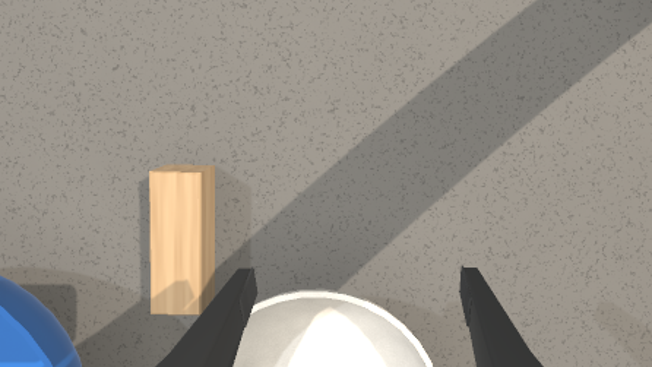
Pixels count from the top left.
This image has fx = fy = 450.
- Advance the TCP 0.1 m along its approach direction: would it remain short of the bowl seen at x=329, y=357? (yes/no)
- no
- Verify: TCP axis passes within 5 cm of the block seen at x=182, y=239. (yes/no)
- no
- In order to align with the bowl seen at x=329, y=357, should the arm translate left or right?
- Hmm, left.
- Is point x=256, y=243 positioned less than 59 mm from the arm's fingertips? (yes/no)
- no
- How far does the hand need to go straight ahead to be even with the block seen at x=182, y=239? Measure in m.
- The block seen at x=182, y=239 is 0.060 m ahead.
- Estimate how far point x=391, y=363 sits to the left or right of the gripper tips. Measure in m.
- That's 0.014 m to the right.
